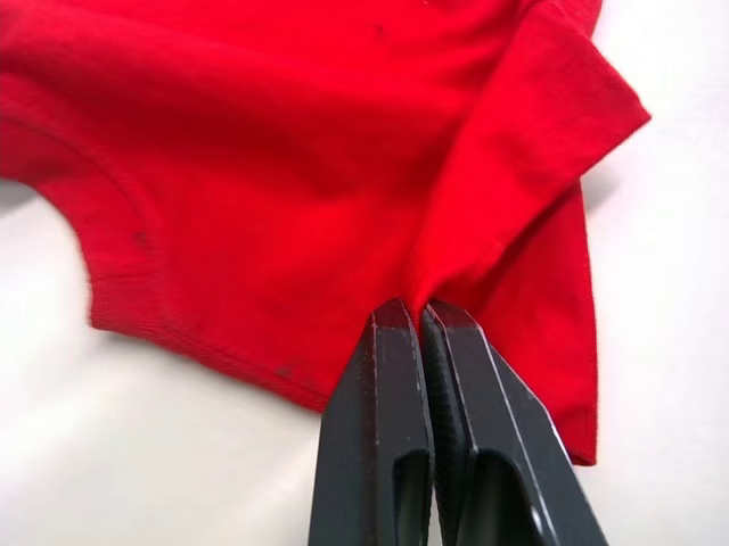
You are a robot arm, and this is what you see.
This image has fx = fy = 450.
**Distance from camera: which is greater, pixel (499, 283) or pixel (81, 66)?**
Pixel (81, 66)

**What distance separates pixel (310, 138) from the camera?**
Approx. 5.0 inches

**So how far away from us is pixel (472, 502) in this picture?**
Approx. 2.4 inches

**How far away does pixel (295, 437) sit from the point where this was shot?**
Approx. 4.4 inches

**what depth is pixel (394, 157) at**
Approx. 4.9 inches

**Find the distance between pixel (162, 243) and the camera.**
Approx. 4.8 inches

